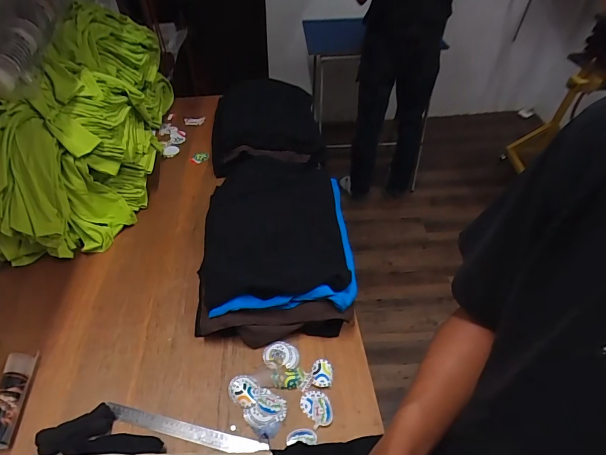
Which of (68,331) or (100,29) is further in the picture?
(100,29)

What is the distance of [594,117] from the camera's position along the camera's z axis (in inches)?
11.14

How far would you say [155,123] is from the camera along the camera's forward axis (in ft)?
4.340

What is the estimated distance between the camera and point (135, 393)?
668 millimetres

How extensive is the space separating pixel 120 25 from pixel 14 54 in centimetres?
36.8

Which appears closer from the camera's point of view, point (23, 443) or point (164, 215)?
point (23, 443)

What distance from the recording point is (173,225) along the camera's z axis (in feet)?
3.315

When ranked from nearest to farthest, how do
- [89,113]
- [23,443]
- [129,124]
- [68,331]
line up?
[23,443] < [68,331] < [89,113] < [129,124]

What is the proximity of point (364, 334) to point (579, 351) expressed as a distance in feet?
4.847

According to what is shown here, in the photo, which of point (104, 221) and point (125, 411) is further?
point (104, 221)

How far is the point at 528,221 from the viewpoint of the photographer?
318 mm

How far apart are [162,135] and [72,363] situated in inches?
34.70

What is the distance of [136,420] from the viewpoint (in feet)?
2.071

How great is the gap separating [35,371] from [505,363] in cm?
82.2

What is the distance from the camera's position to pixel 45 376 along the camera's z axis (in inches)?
26.40

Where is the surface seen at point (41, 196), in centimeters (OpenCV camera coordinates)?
(-61.7, -7.3, 81.0)

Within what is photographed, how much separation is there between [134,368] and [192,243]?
38.2cm

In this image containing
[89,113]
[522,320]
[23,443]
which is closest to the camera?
[522,320]

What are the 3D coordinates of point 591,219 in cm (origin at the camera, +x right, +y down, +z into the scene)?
(19.0, -0.4, 26.4)

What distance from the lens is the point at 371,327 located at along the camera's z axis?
172.9 cm

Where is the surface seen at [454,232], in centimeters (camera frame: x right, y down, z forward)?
(88.6, 4.0, 226.3)

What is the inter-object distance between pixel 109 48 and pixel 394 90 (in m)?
1.968

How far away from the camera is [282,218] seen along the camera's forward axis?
3.879ft
